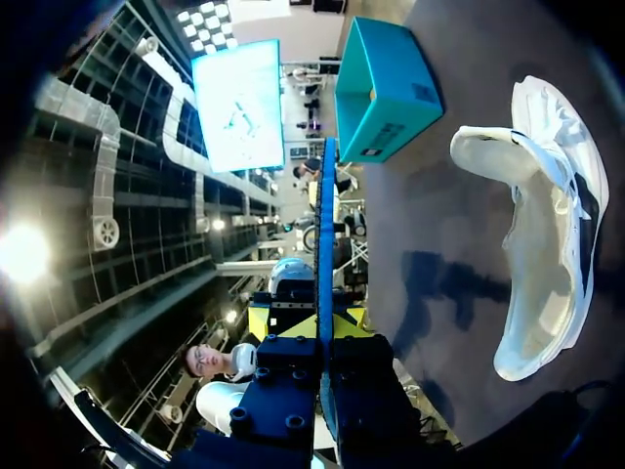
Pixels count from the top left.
Question: Roughly how far is the point at (342,170) from the point at (227,187) in the actual scene? Roughly is fine.
Answer: about 4.9 metres

Question: Could you estimate how far the point at (185,288) is from the camera? Roughly is fine.
Answer: about 4.8 metres

Question: Camera-to-point at (243,174) range? Roughly is fine.
Answer: about 7.0 metres

Question: Could you work out the distance between the point at (235,228) and the point at (185,288)? Roughly is fine.
Answer: about 3.2 metres

Question: Between the point at (235,228) and the point at (177,283), which is nearer the lens?
Answer: the point at (177,283)

Question: The point at (227,187) or the point at (342,170), which one's closer?
Answer: the point at (342,170)

Question: Depth to the point at (220,190), please. Roughly is fine.
Answer: about 6.7 metres

Question: Straight-line distance, the point at (243,174) to the point at (220,190)? Roughly is fine.
Answer: about 1.1 metres

